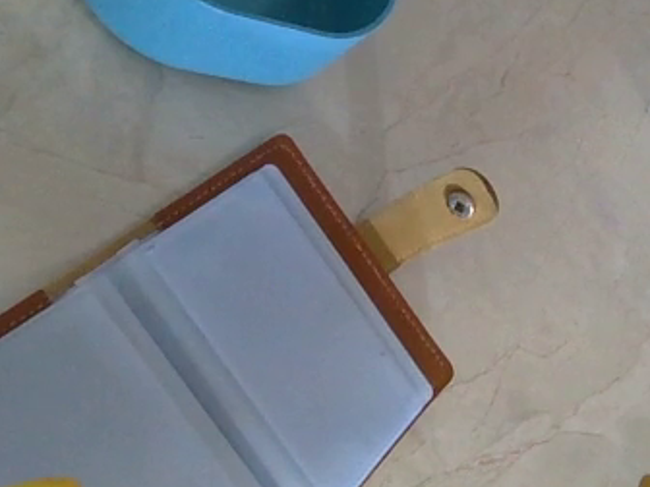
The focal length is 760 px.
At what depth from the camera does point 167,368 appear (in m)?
0.21

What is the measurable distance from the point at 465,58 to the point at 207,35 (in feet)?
0.49

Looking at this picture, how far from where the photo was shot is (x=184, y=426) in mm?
205

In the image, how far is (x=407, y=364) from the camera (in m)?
0.25

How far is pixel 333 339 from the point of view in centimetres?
24.0

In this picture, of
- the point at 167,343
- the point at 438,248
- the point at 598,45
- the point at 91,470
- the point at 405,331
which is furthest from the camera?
the point at 598,45

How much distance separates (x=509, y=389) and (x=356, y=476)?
0.09m

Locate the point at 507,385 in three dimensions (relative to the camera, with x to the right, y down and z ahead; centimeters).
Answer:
(7.1, 5.5, 29.1)

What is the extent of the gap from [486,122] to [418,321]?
0.11 m

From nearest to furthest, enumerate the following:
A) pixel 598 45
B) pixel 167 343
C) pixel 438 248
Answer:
pixel 167 343, pixel 438 248, pixel 598 45

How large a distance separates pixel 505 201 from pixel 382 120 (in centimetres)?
6.8

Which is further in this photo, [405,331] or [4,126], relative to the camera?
[405,331]

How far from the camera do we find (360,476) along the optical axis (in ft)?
0.76

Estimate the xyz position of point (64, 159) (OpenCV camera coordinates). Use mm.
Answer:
(-74, -24, 219)

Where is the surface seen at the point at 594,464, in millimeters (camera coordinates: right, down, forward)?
(110, 90, 305)

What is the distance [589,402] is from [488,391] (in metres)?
0.06

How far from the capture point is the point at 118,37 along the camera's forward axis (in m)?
0.23

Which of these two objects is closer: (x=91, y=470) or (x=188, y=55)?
(x=91, y=470)

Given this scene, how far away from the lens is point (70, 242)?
0.21 m

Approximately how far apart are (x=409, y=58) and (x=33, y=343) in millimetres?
194

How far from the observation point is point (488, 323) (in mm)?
294

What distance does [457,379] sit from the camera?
0.28m

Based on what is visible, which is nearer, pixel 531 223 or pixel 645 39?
pixel 531 223
